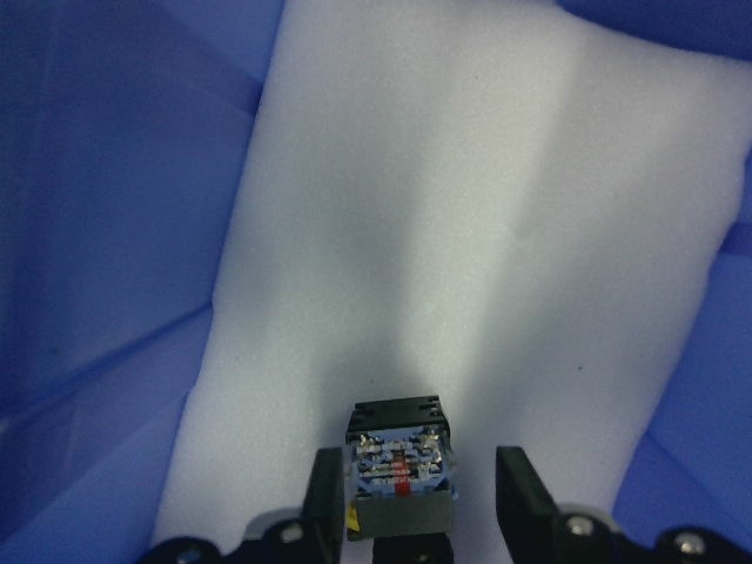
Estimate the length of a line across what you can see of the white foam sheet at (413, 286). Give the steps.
Real size ≈ 17.6 cm
Edge pixels: (227, 240), (679, 352)
Apparent size = √((679 − 227)² + (352 − 240)²) = 466 px
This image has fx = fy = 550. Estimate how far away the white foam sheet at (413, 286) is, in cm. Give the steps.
Distance from the camera = focal length × real size ÷ apparent size = 550 × 17.6 ÷ 466 = 20.8 cm
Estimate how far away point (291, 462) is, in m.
0.221
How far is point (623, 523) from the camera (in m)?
0.209
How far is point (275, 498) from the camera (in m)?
0.223
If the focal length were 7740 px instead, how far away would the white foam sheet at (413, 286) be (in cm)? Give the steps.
Distance from the camera = focal length × real size ÷ apparent size = 7740 × 17.6 ÷ 466 = 292.3 cm
